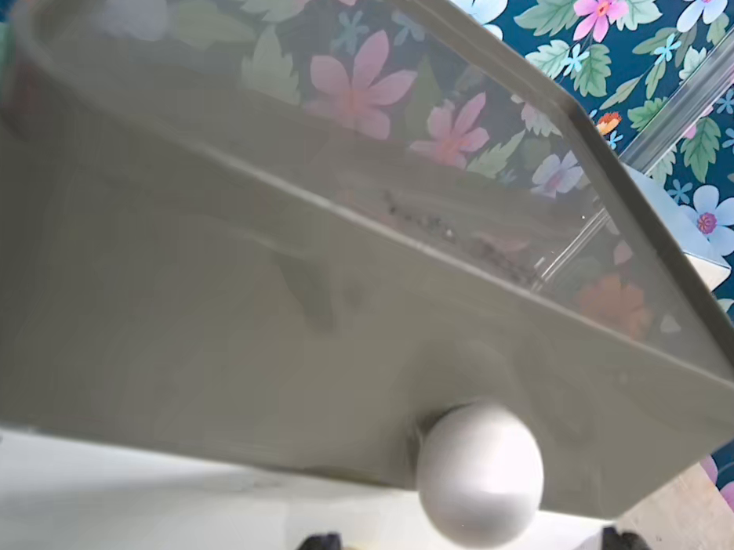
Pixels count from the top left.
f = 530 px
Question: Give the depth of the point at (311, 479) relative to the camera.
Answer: 133 mm

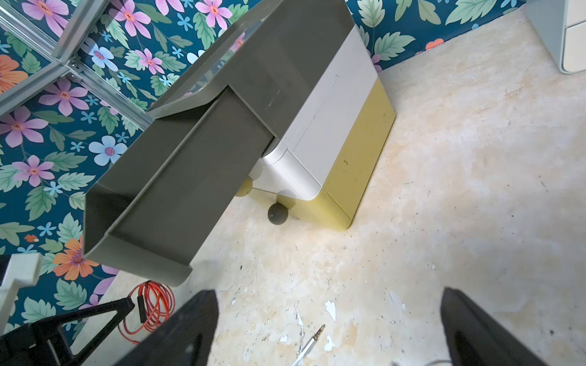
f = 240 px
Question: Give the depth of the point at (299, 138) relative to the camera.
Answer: 232 mm

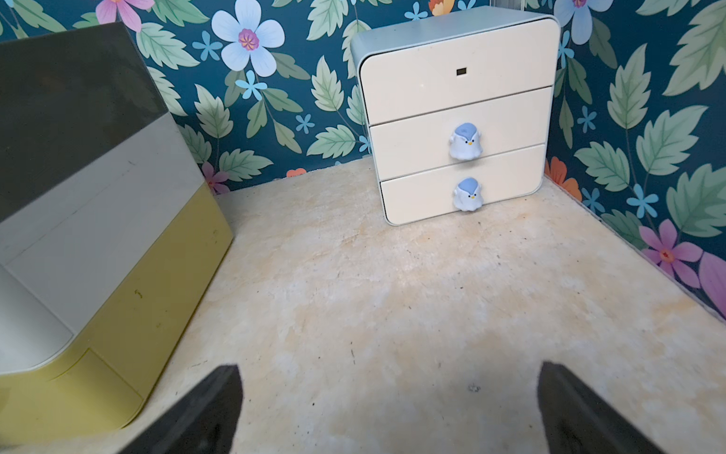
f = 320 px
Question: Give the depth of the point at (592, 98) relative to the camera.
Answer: 319 mm

